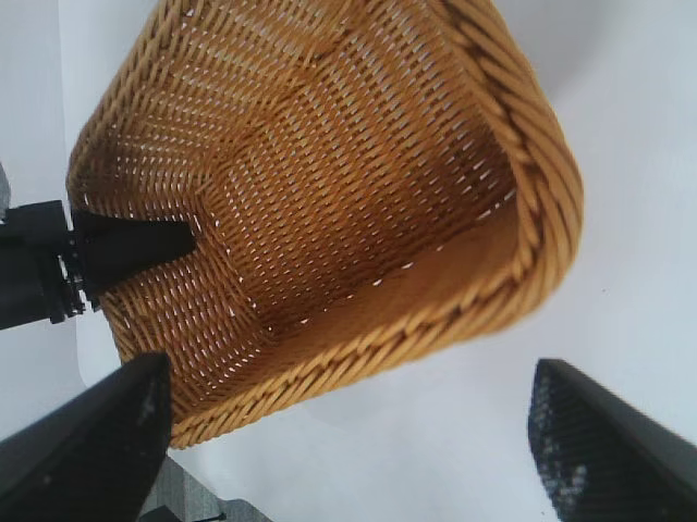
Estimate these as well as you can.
Next, the distance between pixel <350, 81> and the basket at <328, 208>. Give it in millimeters. Best guess: 81 mm.
Which has the lower depth value, the basket at <328, 208> or pixel <674, 297>? That's pixel <674, 297>.
In this picture, how far from the camera is pixel <344, 189> (millimeters)? About 358 mm.
Estimate depth: pixel <422, 402>. Give it in millimeters. Pixel <422, 402> sits about 347 mm away.
Could you estimate how much farther pixel <352, 168> is from the camera than pixel <635, 240> (millimeters)? My estimate is 93 mm.
